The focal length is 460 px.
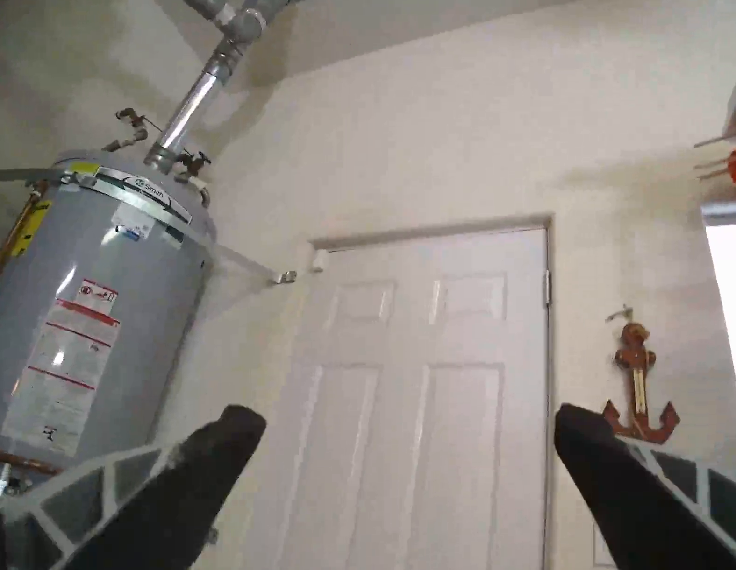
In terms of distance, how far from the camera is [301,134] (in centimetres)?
213.1

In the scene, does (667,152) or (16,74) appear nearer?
(667,152)

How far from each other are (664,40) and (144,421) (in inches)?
87.46

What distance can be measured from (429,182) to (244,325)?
2.779ft

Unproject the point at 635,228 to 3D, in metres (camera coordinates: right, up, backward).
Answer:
(0.727, 0.161, -1.157)

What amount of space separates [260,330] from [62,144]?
1122mm

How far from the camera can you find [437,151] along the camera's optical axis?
5.446ft

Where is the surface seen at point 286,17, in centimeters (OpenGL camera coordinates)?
(-40.6, 130.3, -216.5)

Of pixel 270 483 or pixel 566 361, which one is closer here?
pixel 566 361

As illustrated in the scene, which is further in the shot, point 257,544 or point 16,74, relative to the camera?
point 16,74

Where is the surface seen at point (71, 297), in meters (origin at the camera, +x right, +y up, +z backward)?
(-0.848, -0.030, -1.260)

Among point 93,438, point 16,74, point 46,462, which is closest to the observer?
point 46,462

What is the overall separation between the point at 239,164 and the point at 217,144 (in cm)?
32.4

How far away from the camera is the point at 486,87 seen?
1.716 metres

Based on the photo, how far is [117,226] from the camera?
1.387m

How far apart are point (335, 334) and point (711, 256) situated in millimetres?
1108

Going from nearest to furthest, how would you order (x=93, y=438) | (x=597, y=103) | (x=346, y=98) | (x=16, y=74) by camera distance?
(x=93, y=438) → (x=597, y=103) → (x=16, y=74) → (x=346, y=98)

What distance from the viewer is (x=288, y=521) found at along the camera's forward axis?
4.047 feet

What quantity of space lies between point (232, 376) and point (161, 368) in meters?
0.235

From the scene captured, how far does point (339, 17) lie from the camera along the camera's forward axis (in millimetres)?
2107

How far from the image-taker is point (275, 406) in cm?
145.2

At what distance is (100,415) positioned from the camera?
124.1 cm

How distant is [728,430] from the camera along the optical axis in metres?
0.830
